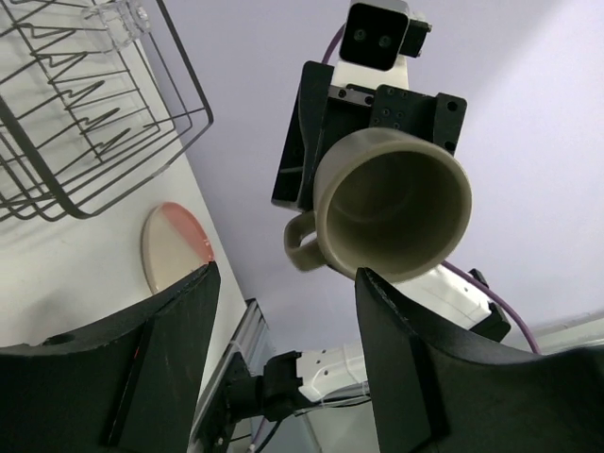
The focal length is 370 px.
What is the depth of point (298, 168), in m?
0.248
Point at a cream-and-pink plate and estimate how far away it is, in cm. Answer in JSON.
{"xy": [176, 247], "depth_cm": 60.8}
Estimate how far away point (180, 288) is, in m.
0.114
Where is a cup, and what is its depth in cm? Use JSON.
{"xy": [393, 193], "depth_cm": 19.1}
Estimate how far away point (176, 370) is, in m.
0.103
